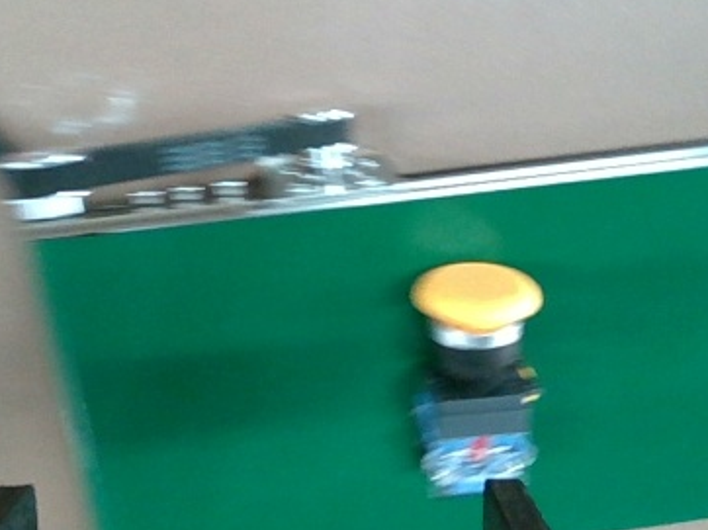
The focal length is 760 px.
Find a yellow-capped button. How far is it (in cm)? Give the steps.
Location: (474, 294)
Endpoints: (411, 298), (542, 298)
Span in pixels = 542 - 411 = 131 px
Real span: about 4.7 cm
Distance = focal length * real span / span in pixels = 760 * 4.7 / 131 = 27.3 cm
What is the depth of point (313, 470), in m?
0.288
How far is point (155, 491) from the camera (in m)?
0.288
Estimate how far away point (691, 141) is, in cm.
34.0
